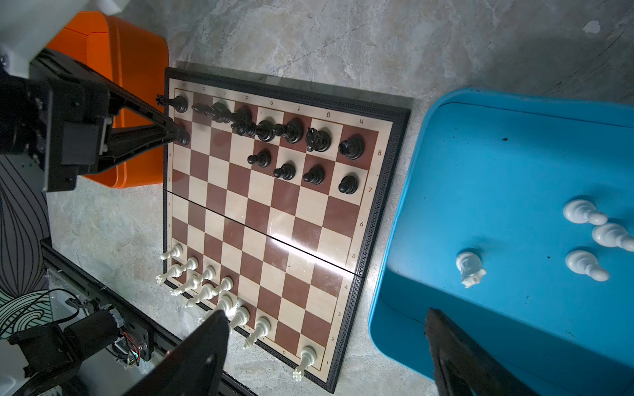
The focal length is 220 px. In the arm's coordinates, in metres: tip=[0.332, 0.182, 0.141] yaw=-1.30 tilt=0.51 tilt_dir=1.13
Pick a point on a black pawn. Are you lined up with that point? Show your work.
Black pawn: at (348, 184)
Spot straight below the gripper: (373, 236)
Gap right in the image ≈ -0.020 m
Gap up in the image ≈ 0.044 m
Image right, in the arm's axes = (cos(yaw), sin(yaw)) = (cos(-1.30), sin(-1.30)) = (0.267, -0.964)
Image up, in the arm's axes = (-sin(yaw), cos(yaw)) = (0.964, 0.267)
Move = gap right × image right + gap up × image up = -0.020 × (0.267, -0.964) + 0.044 × (0.964, 0.267) = (0.037, 0.031) m
Target = tip + move = (0.332, 0.182) + (0.037, 0.031) = (0.369, 0.213) m
Length of the move = √(0.037² + 0.031²) = 0.048 m
Lined up (within 0.02 m)? 0.048 ≥ 0.02, so no
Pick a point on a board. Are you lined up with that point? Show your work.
Board: at (285, 235)
Spot straight below the gripper: (373, 236)
Gap right in the image ≈ -0.093 m
Gap up in the image ≈ -0.011 m
Image right, in the arm's axes = (cos(yaw), sin(yaw)) = (cos(-1.30), sin(-1.30)) = (0.267, -0.964)
Image up, in the arm's axes = (-sin(yaw), cos(yaw)) = (0.964, 0.267)
Move = gap right × image right + gap up × image up = -0.093 × (0.267, -0.964) + (-0.011) × (0.964, 0.267) = (-0.035, 0.087) m
Target = tip + move = (0.332, 0.182) + (-0.035, 0.087) = (0.297, 0.269) m
Length of the move = √((-0.035)² + 0.087²) = 0.094 m
Lined up (within 0.02 m)? 0.094 ≥ 0.02, so no
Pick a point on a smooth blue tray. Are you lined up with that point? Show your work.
Smooth blue tray: at (509, 154)
Spot straight below the gripper: (373, 236)
Gap right in the image ≈ 0.097 m
Gap up in the image ≈ 0.068 m
Image right, in the arm's axes = (cos(yaw), sin(yaw)) = (cos(-1.30), sin(-1.30)) = (0.267, -0.964)
Image up, in the arm's axes = (-sin(yaw), cos(yaw)) = (0.964, 0.267)
Move = gap right × image right + gap up × image up = 0.097 × (0.267, -0.964) + 0.068 × (0.964, 0.267) = (0.091, -0.075) m
Target = tip + move = (0.332, 0.182) + (0.091, -0.075) = (0.423, 0.107) m
Length of the move = √(0.091² + (-0.075)²) = 0.118 m
Lined up (within 0.02 m)? 0.118 ≥ 0.02, so no
